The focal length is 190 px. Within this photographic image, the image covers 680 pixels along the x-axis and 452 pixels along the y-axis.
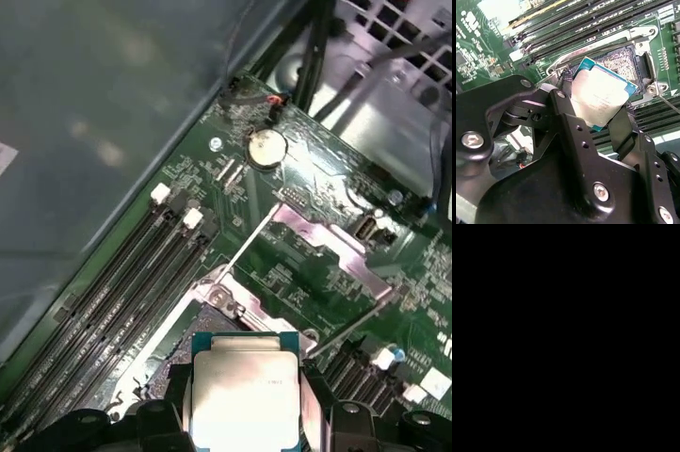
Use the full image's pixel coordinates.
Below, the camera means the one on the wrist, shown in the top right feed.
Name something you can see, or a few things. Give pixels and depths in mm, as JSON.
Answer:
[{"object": "cpu", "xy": [601, 93], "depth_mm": 140}]

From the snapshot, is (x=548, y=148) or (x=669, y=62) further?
(x=669, y=62)

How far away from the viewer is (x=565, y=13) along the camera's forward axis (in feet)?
0.497

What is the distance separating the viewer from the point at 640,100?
0.631 ft

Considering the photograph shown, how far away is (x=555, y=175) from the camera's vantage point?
0.225ft

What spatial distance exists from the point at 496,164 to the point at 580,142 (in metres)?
0.237

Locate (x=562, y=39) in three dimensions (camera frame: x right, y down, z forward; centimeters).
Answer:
(-0.4, -6.1, 16.3)

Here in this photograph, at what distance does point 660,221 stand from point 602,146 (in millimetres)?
172

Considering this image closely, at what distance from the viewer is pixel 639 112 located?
0.199 metres

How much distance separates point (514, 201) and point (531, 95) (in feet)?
0.199

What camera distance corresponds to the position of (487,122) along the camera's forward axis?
0.073m

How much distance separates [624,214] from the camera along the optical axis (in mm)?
65

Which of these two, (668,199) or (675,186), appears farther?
(675,186)

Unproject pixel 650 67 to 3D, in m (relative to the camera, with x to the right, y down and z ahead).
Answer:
(0.074, -0.040, 0.171)

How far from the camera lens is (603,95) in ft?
0.461

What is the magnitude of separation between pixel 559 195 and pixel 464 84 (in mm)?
180

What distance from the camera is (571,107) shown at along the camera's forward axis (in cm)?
10.6
